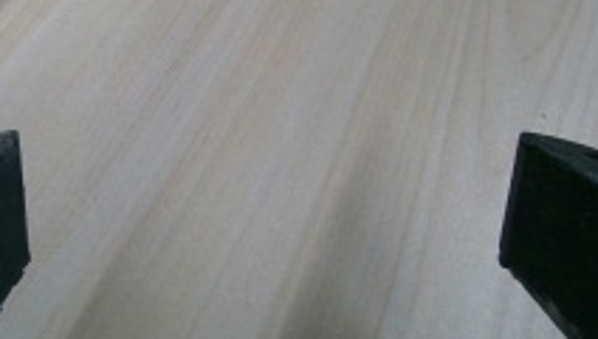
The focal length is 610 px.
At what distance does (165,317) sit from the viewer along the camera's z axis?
12.4cm

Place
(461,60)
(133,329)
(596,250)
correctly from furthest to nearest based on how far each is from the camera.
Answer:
(461,60) → (133,329) → (596,250)

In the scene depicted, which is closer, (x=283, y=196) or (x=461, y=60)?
(x=283, y=196)

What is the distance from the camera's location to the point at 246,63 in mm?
155

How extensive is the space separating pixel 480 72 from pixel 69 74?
10.7cm

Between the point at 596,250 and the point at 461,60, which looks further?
the point at 461,60

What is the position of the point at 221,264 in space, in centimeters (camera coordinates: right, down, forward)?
(-1.7, 2.0, 13.1)

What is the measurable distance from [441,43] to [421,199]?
0.157 ft

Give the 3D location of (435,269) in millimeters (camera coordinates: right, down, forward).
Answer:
(29, 22, 141)

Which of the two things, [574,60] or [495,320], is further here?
[574,60]

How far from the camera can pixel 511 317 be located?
5.53 inches

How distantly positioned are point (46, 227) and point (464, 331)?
0.091m

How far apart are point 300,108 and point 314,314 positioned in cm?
5.0

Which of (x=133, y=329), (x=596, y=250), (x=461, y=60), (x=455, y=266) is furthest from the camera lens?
(x=461, y=60)

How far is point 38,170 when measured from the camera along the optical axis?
0.131 m

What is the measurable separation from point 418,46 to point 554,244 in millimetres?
98

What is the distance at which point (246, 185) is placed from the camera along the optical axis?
141mm

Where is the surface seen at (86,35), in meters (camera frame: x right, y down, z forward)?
(-0.055, -0.034, 0.149)

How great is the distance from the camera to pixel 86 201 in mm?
130

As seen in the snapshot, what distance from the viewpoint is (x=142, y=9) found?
0.511ft

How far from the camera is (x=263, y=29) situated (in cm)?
16.1

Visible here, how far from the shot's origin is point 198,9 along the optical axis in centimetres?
16.0

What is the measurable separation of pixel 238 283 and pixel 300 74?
0.186 feet
